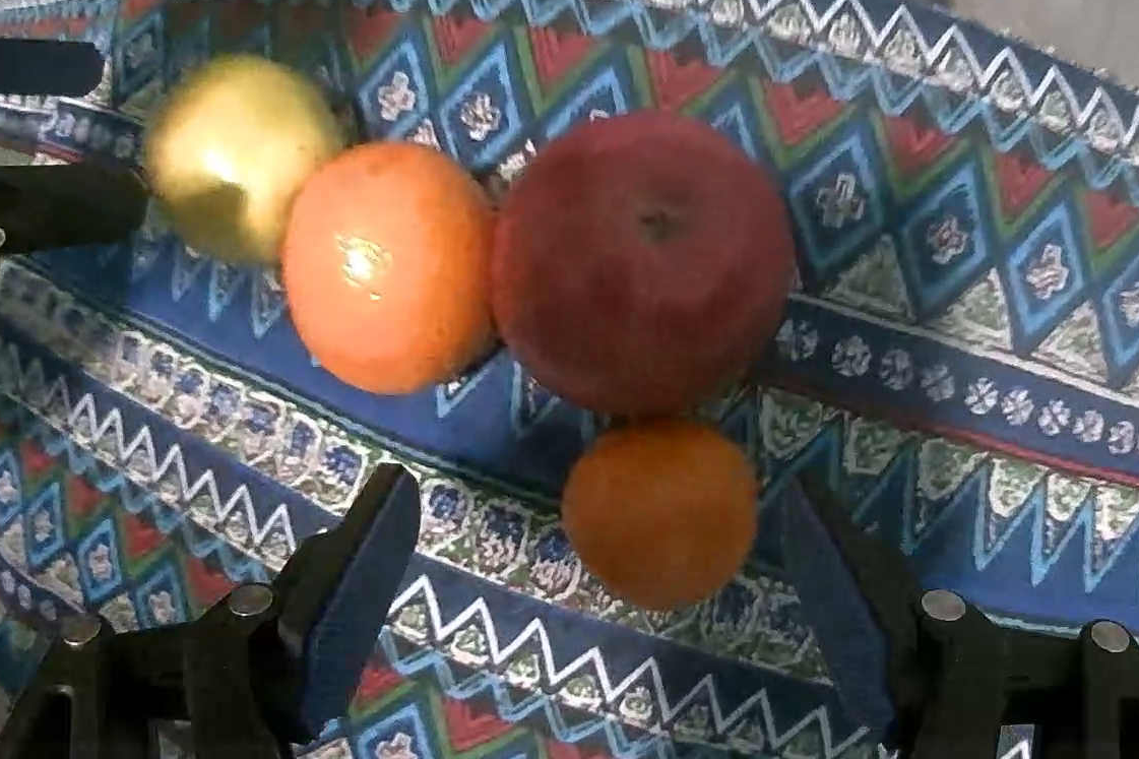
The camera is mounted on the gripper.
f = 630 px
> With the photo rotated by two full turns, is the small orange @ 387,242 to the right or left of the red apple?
left
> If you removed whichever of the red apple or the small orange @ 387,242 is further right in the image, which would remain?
the small orange
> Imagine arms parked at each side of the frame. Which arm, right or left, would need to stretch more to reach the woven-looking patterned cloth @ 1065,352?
left
